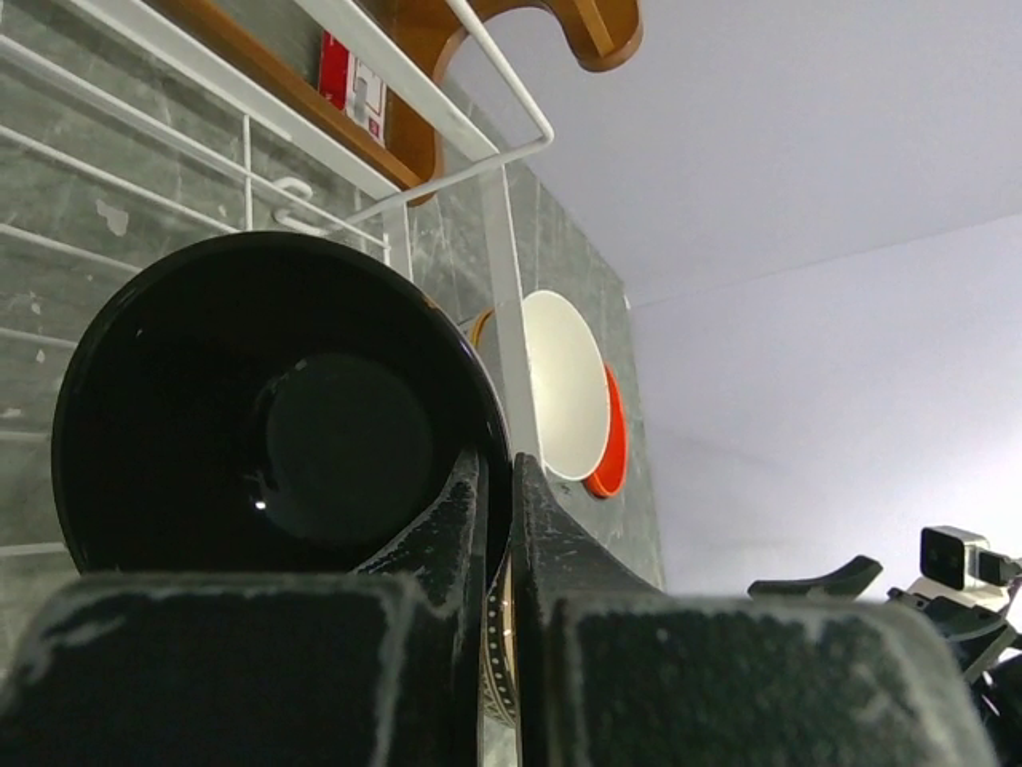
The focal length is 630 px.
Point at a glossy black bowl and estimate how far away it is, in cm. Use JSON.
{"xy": [267, 406], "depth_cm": 18.8}
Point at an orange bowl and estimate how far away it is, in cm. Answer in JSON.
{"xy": [604, 483], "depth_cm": 51.6}
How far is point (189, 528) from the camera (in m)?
0.168
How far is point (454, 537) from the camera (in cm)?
9.3
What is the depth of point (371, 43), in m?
0.225
